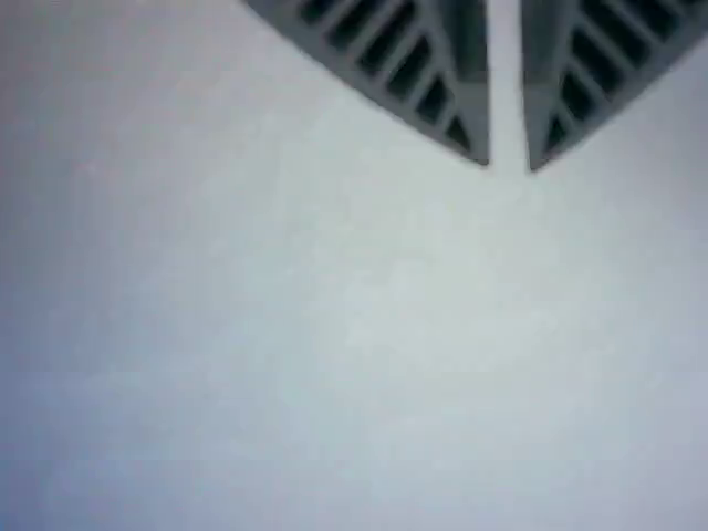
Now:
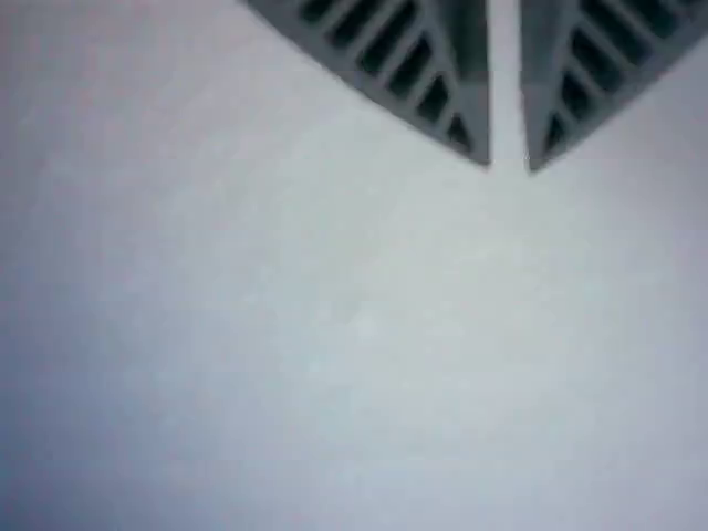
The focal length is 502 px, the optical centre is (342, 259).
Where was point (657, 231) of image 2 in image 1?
[626, 208]
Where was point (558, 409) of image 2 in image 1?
[548, 396]
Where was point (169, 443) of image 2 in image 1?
[176, 479]
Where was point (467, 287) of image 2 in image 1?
[445, 289]
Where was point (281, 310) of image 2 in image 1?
[269, 337]
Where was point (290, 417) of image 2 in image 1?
[288, 439]
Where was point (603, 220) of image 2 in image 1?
[571, 205]
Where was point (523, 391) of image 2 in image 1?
[512, 382]
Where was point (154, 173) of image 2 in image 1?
[136, 224]
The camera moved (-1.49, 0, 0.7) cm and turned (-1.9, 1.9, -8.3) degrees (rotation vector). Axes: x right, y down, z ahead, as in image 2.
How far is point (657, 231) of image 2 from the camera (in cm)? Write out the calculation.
Same point in image 1: (626, 208)
Lens distortion: small
Corrected for the turn = (626, 208) rotated by (1.9, -1.9, 8.3) degrees = (611, 232)
Disparity in x = 611 - 657 = -46 px
Pixels from centre = 611 - 342 = 269 px
Depth = (focal length * move right - pixels from centre * move ahead) / disparity = (502 * (-1.49) - 269 * 0.7) / (-46) = (-747.98 - 188.3) / (-46) = -936.28 / (-46) = 20.4 cm
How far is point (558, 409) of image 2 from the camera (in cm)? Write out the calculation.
Same point in image 1: (548, 396)
Lens distortion: small
Corrected for the turn = (548, 396) rotated by (1.9, -1.9, 8.3) degrees = (507, 403)
Disparity in x = 507 - 558 = -51 px
Pixels from centre = 507 - 342 = 165 px
Depth = (focal length * move right - pixels from centre * move ahead) / disparity = (502 * (-1.49) - 165 * 0.7) / (-51) = (-747.98 - 115.5) / (-51) = -863.48 / (-51) = 16.9 cm
